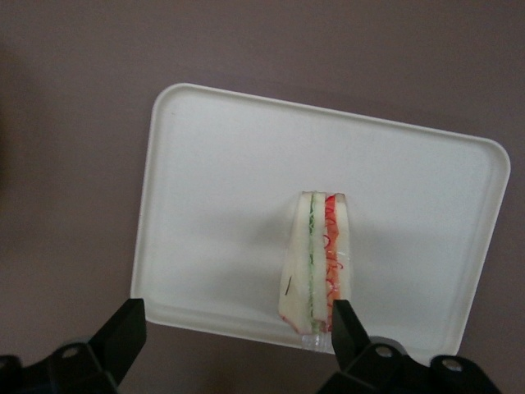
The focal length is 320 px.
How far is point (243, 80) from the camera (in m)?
0.327
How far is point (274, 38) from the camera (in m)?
0.321
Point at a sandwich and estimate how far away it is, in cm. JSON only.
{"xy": [318, 262], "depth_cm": 30.3}
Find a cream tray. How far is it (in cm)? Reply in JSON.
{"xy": [214, 164], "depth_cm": 33.8}
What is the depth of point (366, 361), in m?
0.099
